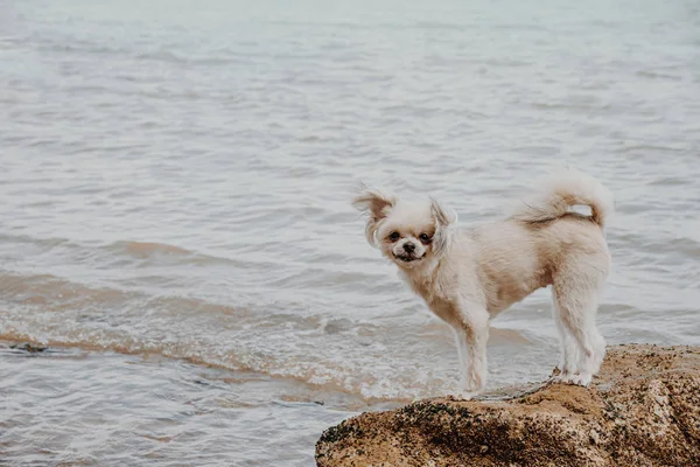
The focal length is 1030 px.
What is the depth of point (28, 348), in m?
8.055
